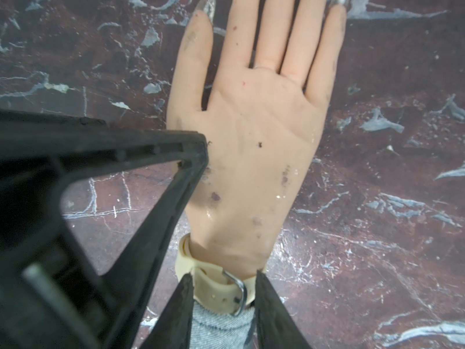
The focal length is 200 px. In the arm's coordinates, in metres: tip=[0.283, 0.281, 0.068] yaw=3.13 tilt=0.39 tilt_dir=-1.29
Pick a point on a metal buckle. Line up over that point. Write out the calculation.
Metal buckle: at (241, 302)
Where the gripper would land: (232, 234)
Error right in the picture ~ 0.008 m
Error up in the picture ~ -0.014 m
Picture right, in the arm's axes = (cos(yaw), sin(yaw)) = (cos(3.13), sin(3.13)) = (-1.000, 0.012)
Picture up, in the arm's axes = (-sin(yaw), cos(yaw)) = (-0.012, -1.000)
Move = error right * picture right + error up * picture up = 0.008 * (-1.000, 0.012) + (-0.014) * (-0.012, -1.000) = (-0.008, 0.014) m
Target = tip + move = (0.283, 0.281) + (-0.008, 0.014) = (0.275, 0.295) m
Distance to move = sqrt((-0.008)**2 + 0.014**2) = 0.016 m
Lined up before moving (within 0.02 m)? 0.016 < 0.02, so yes
